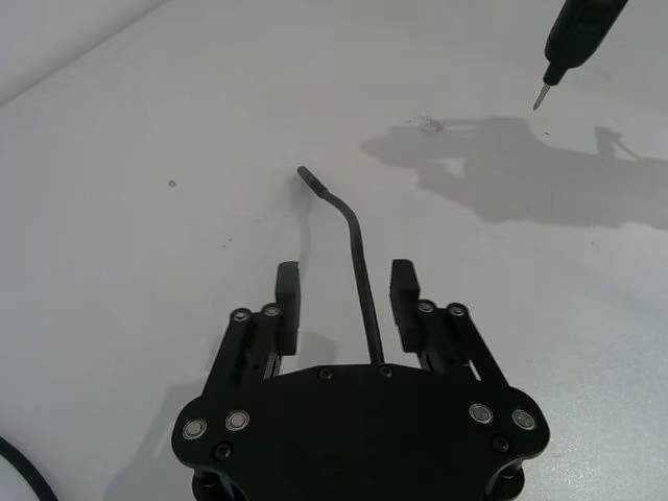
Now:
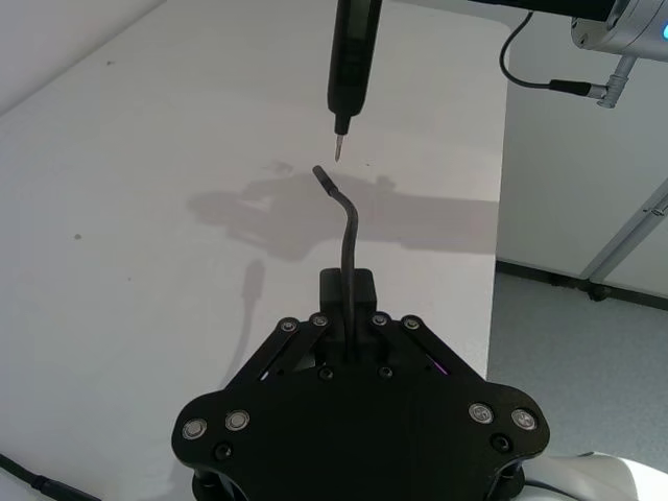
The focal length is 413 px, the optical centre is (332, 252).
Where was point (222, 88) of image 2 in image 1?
[358, 16]
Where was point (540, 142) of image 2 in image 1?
out of view
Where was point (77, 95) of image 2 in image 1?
[197, 19]
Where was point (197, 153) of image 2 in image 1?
[324, 92]
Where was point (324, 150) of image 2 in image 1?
[484, 98]
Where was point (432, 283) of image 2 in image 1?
[642, 299]
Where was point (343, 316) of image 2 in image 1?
moved
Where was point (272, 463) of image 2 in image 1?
on the gripper
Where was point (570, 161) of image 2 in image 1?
out of view
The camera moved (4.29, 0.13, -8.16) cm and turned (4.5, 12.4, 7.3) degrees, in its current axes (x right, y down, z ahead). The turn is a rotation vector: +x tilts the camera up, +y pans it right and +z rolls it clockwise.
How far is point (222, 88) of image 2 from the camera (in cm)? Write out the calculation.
Same point in image 1: (358, 16)
Lens distortion: small
With the camera's turn undone = (358, 16) rotated by (-4.5, -12.4, -7.3) degrees = (241, 58)
Shift in y = 58 - 88 = -30 px
Pixels from centre = 58 - 252 = -194 px
Depth = (focal length × move down - pixels from centre × move ahead) / shift = (413 × 0.13 - (-194) × (-8.16)) / (-30) = (53.69 - 1583.04) / (-30) = -1529.35 / (-30) = 51.0 cm
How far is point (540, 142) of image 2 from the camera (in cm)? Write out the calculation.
Same point in image 1: out of view, so can't triangulate
Depth ≈ 95.0 cm
